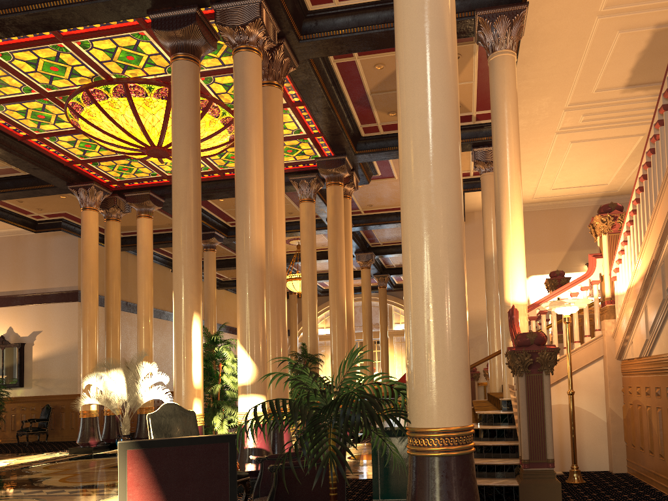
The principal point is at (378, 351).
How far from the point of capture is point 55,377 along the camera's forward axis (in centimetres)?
1640

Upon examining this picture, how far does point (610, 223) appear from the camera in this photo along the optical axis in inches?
272

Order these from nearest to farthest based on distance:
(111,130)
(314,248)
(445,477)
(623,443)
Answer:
(445,477), (623,443), (111,130), (314,248)

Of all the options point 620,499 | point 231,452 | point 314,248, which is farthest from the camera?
point 314,248

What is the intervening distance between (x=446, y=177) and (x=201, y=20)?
578cm

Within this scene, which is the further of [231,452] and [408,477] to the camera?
[231,452]

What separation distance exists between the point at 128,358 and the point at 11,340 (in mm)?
3342

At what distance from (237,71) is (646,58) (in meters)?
6.67

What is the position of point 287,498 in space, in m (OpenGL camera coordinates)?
(-0.64, -1.05, -4.05)

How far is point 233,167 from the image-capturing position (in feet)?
41.5

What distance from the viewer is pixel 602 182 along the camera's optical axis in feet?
49.7

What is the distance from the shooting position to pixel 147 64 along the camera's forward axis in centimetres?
859

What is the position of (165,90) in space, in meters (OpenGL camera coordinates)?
(-3.48, 4.19, -9.10)

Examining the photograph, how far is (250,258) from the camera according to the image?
6.79 metres

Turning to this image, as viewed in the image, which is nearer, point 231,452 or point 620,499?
point 231,452

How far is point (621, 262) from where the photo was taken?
21.5 feet

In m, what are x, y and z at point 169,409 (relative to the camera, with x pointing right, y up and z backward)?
(-1.96, -0.55, -5.34)

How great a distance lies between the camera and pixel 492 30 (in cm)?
728

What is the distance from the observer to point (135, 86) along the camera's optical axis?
8.95m

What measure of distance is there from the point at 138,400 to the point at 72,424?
4671mm

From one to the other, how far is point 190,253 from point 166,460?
170 inches

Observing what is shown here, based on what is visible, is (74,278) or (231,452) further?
(74,278)

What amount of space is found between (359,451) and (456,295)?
756cm
